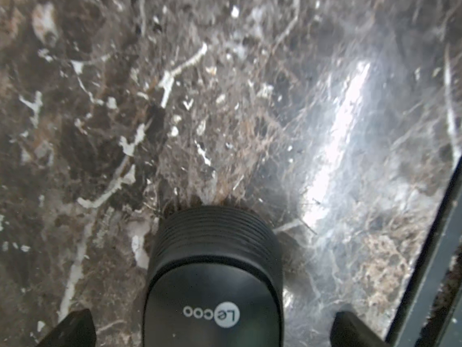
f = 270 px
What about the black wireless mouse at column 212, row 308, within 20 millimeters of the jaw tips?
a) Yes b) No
a)
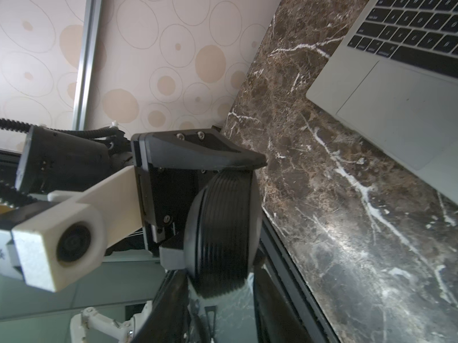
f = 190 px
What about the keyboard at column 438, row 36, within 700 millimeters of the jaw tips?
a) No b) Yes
b)
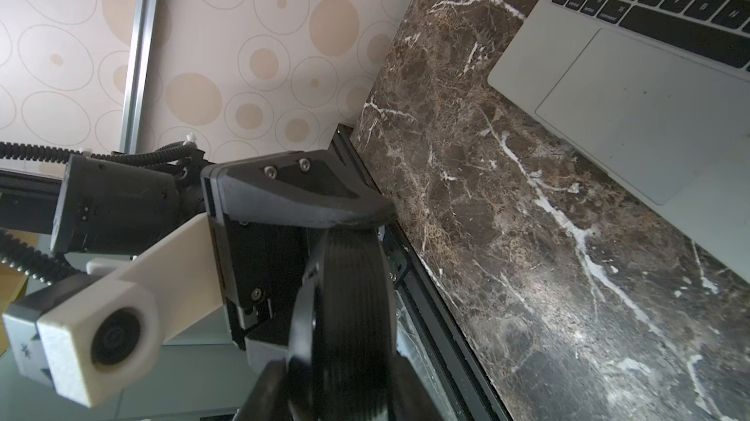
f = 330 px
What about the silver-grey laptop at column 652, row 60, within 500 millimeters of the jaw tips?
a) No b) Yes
b)
